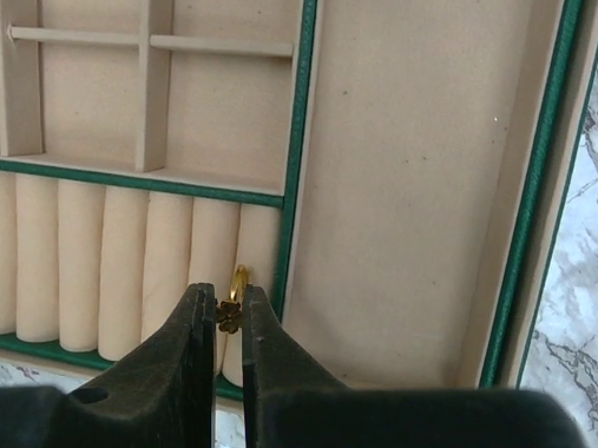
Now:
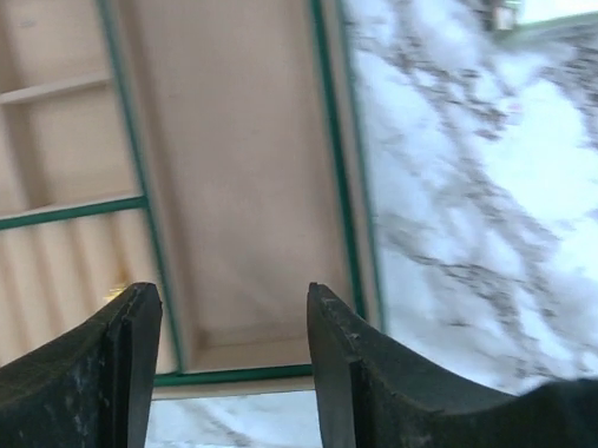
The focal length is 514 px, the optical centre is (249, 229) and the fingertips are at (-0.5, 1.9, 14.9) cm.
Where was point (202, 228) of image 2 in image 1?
[331, 245]
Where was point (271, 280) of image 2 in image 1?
[387, 318]
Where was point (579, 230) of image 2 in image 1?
out of view
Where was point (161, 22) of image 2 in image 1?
[357, 7]
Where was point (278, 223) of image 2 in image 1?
[416, 262]
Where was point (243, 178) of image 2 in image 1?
[392, 204]
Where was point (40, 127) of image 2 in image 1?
[180, 82]
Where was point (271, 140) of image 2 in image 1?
[440, 173]
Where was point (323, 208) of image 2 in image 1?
[471, 261]
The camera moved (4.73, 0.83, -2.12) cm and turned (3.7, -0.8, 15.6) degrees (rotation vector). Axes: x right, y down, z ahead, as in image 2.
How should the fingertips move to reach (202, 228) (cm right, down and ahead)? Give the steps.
In image 1: (331, 245)
Lens distortion: small
Corrected for the turn = (331, 245) rotated by (-3.7, 0.8, -15.6) degrees = (344, 254)
Shift in x = 344 - 202 = 142 px
Pixels from centre = 344 - 249 = 95 px
Depth = (focal length * move right - pixels from centre * move ahead) / shift = (514 * 4.73 - 95 * (-2.12)) / 142 = (2431.22 - (-201.4)) / 142 = 2632.62 / 142 = 18.5 cm
Right of the camera = (x - centre x) * depth / focal length = (202 - 249) * 18.5 / 514 = -1.7 cm
Down from the camera = (y - centre y) * depth / focal length = (228 - 229) * 18.5 / 514 = 0.0 cm
From the fingertips = (right, down, depth) - fingertips = (-1.7, 0.0, 18.5) - (-0.5, 1.9, 14.9) = (-1.2, -1.9, 3.6) cm
Would closing now pinch that exact spot? no
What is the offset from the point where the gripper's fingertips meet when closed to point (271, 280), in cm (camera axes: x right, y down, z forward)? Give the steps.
In image 1: (387, 318)
Lens distortion: small
Corrected for the turn = (387, 318) rotated by (-3.7, 0.8, -15.6) degrees = (420, 310)
Shift in x = 420 - 271 = 149 px
Pixels from centre = 420 - 249 = 171 px
Depth = (focal length * move right - pixels from centre * move ahead) / shift = (514 * 4.73 - 171 * (-2.12)) / 149 = (2431.22 - (-362.52)) / 149 = 2793.74 / 149 = 18.7 cm
Right of the camera = (x - centre x) * depth / focal length = (271 - 249) * 18.7 / 514 = 0.8 cm
Down from the camera = (y - centre y) * depth / focal length = (280 - 229) * 18.7 / 514 = 1.9 cm
From the fingertips = (right, down, depth) - fingertips = (0.8, 1.9, 18.7) - (-0.5, 1.9, 14.9) = (1.3, 0.0, 3.8) cm
Would closing now pinch that exact spot? no
